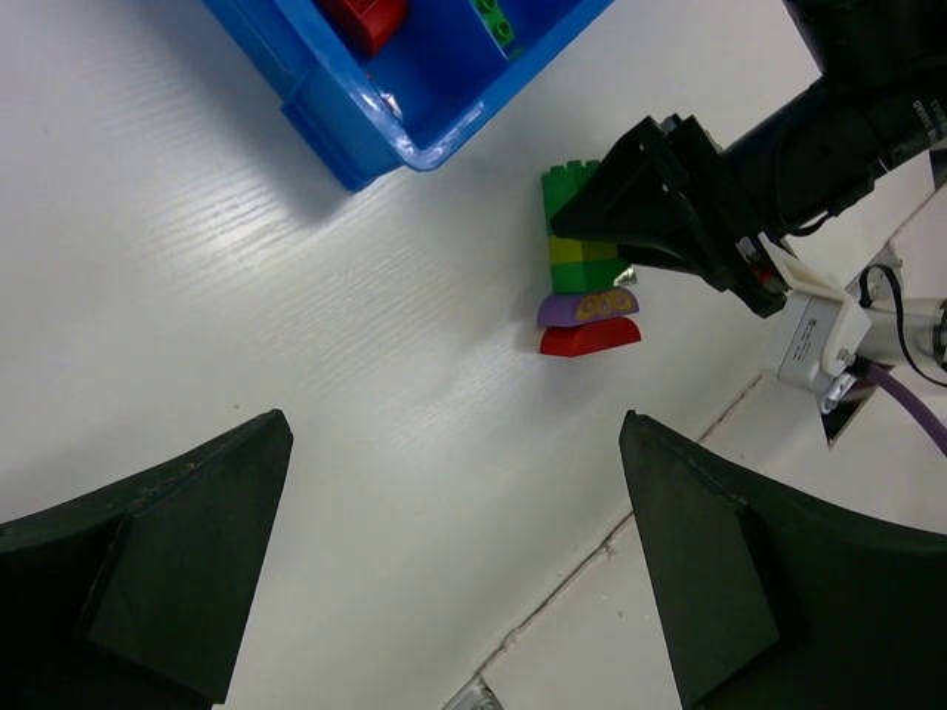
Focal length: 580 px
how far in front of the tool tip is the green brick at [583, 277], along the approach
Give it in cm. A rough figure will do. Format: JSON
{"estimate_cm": 19}

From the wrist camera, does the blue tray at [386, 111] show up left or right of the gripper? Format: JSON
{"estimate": "left"}

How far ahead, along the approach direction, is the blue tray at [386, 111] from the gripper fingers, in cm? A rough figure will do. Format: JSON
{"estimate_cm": 14}

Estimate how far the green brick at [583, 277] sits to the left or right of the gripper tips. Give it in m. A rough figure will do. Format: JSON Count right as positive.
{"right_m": 0.07}

